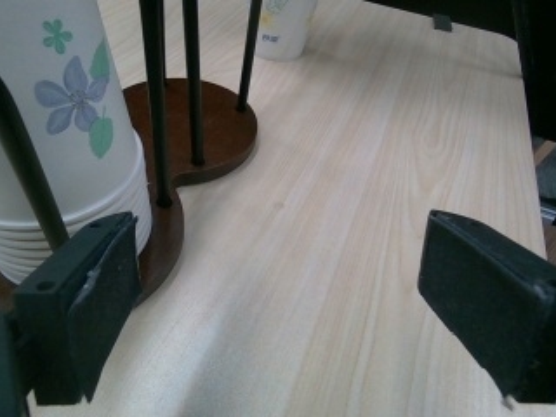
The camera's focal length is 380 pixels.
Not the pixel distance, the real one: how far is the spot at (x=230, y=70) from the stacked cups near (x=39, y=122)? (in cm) 24.4 cm.
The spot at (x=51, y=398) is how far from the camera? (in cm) 6.4 cm.
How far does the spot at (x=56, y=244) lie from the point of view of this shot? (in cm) 10.3 cm.
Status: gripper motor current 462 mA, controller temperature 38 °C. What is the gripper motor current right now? 462 mA.
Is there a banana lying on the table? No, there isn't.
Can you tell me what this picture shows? A pale wood-grain tabletop seen between two dark gripper fingers, with a stack of flower-patterned white cups in a dark wooden holder on the left and another white cup at the back.
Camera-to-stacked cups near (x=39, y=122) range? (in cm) 10.1 cm.
